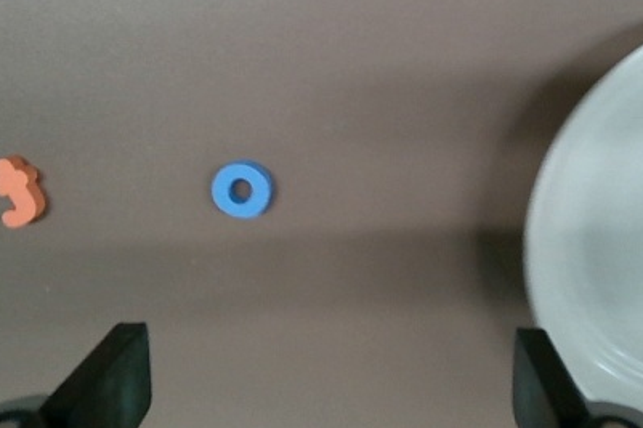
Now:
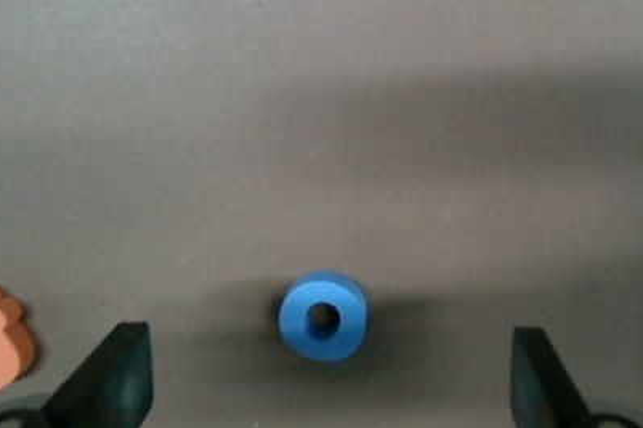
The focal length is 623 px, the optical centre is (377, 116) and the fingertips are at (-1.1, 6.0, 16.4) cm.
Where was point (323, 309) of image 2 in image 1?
[242, 183]
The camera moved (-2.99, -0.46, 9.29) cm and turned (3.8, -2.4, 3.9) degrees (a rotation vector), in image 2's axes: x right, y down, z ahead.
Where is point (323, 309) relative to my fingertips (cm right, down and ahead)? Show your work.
In image 1: (242, 183)
Lens distortion: small
With the camera's turn undone = (242, 183) rotated by (-3.8, 2.4, -3.9) degrees = (274, 233)
Shift in y = 233 - 309 = -76 px
Pixels from centre = 233 - 116 = 117 px
Depth = (focal length * move down - pixels from centre * move ahead) / shift = (623 * (-0.46) - 117 * 9.29) / (-76) = (-286.58 - 1086.93) / (-76) = -1373.51 / (-76) = 18.1 cm
Right of the camera = (x - centre x) * depth / focal length = (323 - 377) * 18.1 / 623 = -1.6 cm
Down from the camera = (y - centre y) * depth / focal length = (309 - 116) * 18.1 / 623 = 5.6 cm
Offset = (right, down, depth) - fingertips = (-1.6, 5.6, 18.1) - (-1.1, 6.0, 16.4) = (-0.5, -0.4, 1.7) cm
Is that point where the fingertips would close? no
